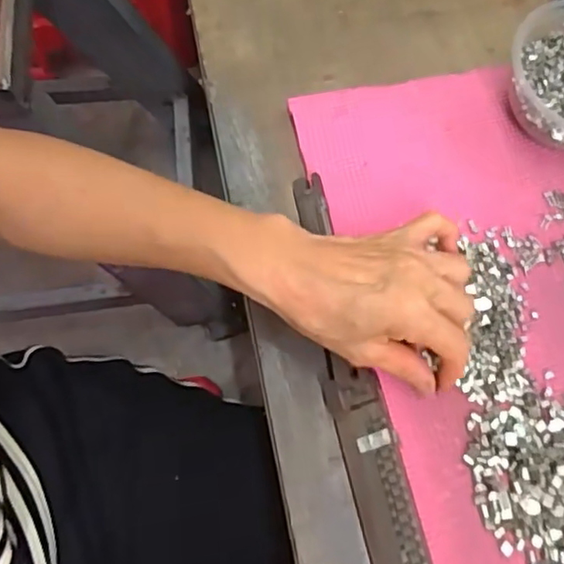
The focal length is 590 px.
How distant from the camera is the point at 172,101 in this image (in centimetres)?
106.1

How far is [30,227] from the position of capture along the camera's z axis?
360mm

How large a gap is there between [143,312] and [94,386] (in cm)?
53.7

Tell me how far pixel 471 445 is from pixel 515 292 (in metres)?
0.105

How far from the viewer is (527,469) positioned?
0.368 meters

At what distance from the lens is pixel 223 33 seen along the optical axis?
0.465 metres

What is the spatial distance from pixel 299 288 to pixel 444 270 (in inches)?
3.66

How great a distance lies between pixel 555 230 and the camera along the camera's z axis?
415mm

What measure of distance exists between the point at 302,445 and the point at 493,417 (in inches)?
4.80

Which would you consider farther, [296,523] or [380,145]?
[380,145]

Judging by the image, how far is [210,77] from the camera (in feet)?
1.496

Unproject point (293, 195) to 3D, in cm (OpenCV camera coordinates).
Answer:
(0.9, -6.5, 43.5)

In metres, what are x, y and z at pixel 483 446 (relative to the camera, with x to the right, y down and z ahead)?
(0.126, 0.100, 0.375)

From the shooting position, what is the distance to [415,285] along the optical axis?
0.332 m

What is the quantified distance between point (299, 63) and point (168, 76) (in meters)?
0.583

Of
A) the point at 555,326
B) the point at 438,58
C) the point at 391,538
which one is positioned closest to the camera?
the point at 391,538

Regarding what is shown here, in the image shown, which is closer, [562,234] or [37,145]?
[37,145]

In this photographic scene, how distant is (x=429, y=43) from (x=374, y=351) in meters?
0.282

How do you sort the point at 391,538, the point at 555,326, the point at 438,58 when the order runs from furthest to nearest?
the point at 438,58 → the point at 555,326 → the point at 391,538

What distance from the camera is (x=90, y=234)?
360 mm

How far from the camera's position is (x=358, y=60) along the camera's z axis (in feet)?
1.543

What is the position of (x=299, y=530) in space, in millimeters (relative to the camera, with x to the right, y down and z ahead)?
(12, 145, 381)

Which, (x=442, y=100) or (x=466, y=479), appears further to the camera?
(x=442, y=100)
